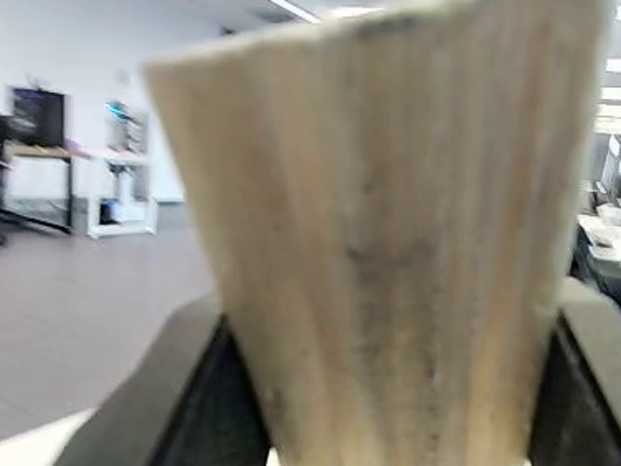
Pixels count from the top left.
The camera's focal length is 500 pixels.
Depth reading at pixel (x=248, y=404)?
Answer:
approximately 76 millimeters
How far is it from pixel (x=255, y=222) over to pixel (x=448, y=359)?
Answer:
approximately 31 millimeters
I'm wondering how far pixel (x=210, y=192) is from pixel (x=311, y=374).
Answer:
approximately 28 millimeters
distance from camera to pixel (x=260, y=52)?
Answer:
approximately 56 millimeters
